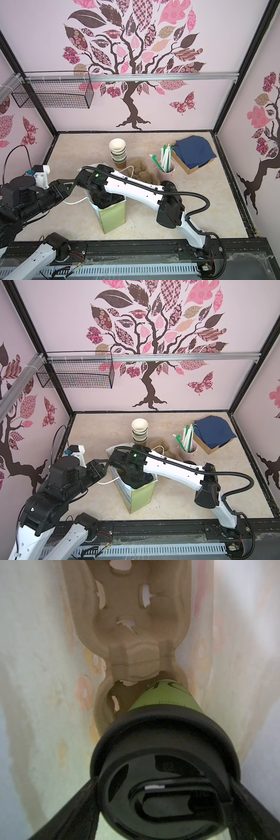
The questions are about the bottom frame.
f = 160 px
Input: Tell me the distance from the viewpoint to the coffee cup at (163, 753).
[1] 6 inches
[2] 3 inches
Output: [2] 3 inches
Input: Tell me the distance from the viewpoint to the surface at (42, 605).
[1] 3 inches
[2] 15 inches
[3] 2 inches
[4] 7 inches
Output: [4] 7 inches
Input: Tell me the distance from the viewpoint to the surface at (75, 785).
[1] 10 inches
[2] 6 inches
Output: [1] 10 inches
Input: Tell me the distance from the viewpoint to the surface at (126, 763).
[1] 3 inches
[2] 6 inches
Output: [1] 3 inches
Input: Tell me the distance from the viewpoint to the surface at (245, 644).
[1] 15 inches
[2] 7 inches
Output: [2] 7 inches
